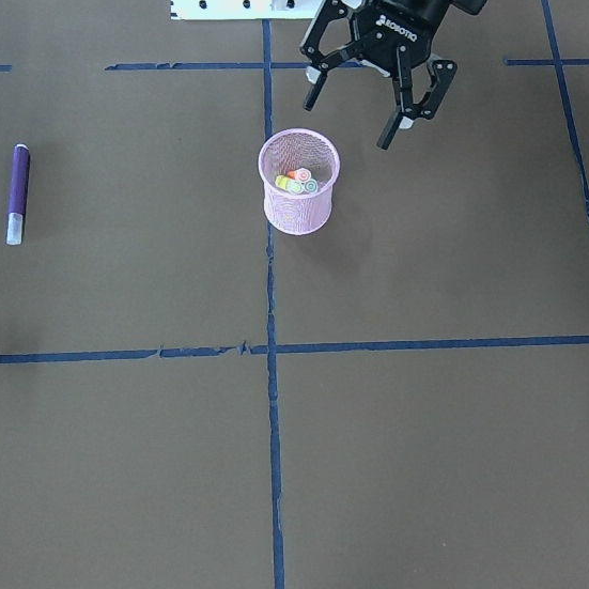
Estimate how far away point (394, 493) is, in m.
0.776
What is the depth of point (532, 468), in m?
0.791
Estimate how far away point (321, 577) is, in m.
0.740
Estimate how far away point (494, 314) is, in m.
0.864
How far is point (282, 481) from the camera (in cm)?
77.7
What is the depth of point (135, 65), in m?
0.982
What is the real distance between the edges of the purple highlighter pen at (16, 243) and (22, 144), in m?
0.128
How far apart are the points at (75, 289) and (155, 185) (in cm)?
16.2
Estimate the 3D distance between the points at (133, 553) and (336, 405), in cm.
25.5
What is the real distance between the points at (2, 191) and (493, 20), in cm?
69.7
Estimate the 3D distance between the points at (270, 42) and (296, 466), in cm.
56.8
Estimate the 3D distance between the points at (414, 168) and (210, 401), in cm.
38.4
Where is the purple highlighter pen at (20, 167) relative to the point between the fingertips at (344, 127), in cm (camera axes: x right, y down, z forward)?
-39.3, 1.4, 19.1
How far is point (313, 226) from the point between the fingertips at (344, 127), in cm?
19.6
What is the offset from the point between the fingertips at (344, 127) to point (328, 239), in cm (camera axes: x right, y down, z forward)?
-1.4, 10.4, 17.5
